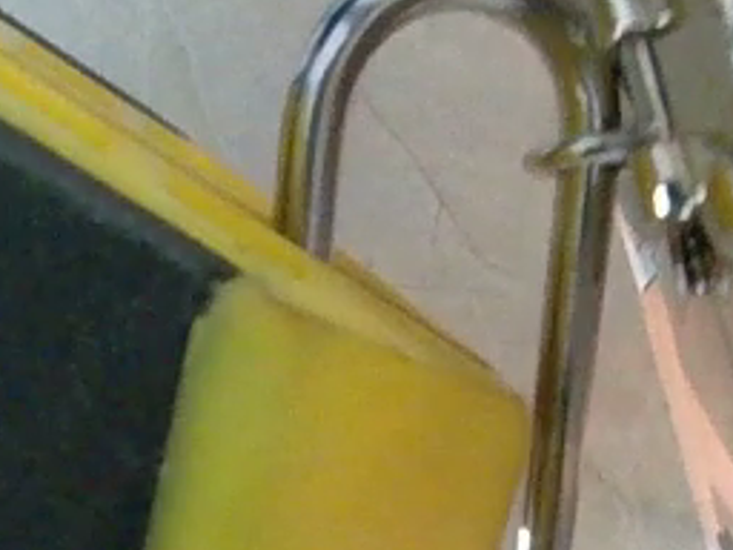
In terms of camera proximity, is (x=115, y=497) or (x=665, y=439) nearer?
(x=115, y=497)

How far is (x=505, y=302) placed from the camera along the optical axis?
137mm

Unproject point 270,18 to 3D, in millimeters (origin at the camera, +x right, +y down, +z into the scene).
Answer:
(-12, -31, 144)

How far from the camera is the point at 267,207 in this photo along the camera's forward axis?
0.311 ft

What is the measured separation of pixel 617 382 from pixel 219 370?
0.092m

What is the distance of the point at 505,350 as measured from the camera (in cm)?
13.6

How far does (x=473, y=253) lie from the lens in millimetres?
138

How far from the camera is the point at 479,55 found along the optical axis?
14.0cm

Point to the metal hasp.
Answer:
(694, 61)

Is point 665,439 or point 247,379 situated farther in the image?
point 665,439

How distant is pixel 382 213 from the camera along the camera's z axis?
140 millimetres

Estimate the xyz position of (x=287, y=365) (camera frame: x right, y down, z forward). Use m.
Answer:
(-0.004, 0.004, 0.051)

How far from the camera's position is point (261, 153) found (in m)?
0.142

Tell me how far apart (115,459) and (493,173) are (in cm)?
9.6

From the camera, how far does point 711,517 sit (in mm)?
128
